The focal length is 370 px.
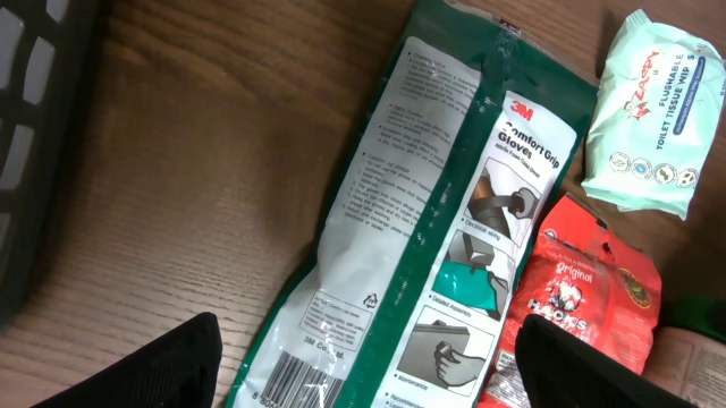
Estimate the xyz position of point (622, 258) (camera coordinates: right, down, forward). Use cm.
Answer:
(17.1, 3.6, 24.2)

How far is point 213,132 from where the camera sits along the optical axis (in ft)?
0.693

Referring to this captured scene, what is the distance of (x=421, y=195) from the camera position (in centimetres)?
20.0

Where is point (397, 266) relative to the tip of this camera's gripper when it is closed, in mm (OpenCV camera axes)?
(19, -1, 100)

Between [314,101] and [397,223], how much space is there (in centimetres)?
9.1

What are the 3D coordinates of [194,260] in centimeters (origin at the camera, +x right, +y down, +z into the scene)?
(-9.6, 3.1, 20.7)

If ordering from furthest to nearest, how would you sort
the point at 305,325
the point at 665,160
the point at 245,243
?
the point at 665,160
the point at 245,243
the point at 305,325

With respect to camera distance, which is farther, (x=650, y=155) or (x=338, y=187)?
(x=650, y=155)

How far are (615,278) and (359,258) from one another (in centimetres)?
16.4

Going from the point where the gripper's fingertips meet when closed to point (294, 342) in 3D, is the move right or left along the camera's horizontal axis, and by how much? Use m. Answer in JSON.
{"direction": "left", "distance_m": 0.035}

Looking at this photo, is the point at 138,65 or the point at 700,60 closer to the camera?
the point at 138,65

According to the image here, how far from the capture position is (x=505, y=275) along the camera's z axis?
21.5cm

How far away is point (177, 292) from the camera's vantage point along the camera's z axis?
20.5 centimetres

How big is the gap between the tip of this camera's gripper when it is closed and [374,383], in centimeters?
11.5

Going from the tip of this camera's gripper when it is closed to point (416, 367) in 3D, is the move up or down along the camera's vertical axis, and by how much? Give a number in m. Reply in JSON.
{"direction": "down", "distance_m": 0.055}

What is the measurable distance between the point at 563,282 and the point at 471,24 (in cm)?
16.7

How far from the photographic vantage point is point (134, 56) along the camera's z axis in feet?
0.668

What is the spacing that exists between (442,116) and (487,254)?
8.3 centimetres

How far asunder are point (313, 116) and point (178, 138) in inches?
3.06

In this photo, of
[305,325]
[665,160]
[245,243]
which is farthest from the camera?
[665,160]

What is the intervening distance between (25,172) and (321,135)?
143 millimetres

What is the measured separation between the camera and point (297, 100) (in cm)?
22.1

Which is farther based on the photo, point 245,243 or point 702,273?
point 702,273

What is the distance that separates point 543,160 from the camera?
225 mm

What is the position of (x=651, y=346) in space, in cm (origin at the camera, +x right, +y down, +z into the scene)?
(18.3, 9.0, 23.2)

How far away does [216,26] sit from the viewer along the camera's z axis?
0.213 metres

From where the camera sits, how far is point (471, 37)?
224mm
